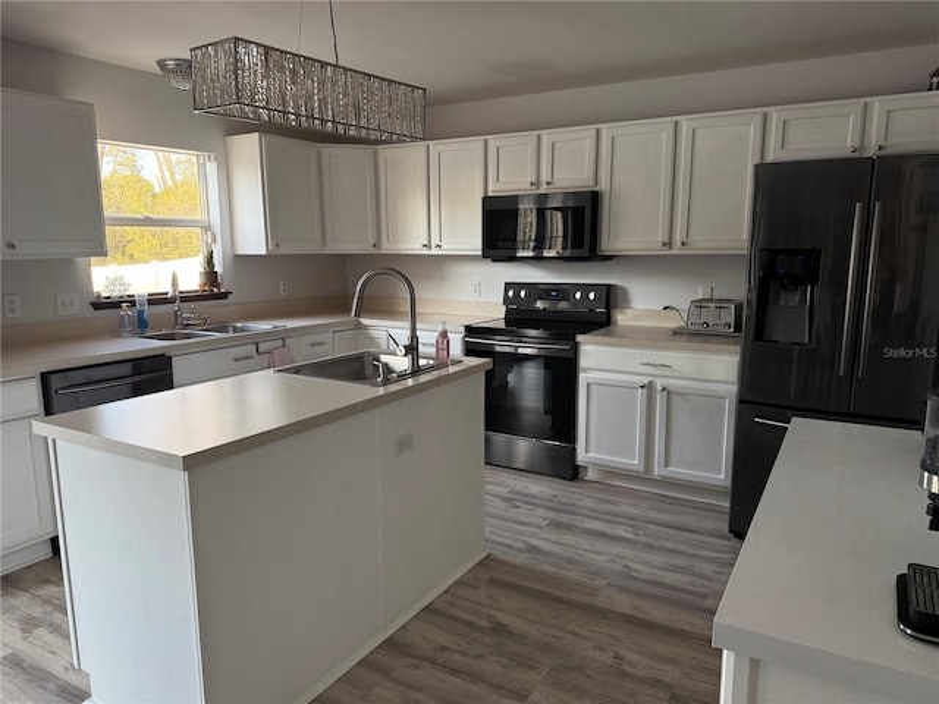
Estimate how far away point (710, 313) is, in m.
3.686
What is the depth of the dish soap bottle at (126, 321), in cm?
362.1
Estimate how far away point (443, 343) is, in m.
2.594
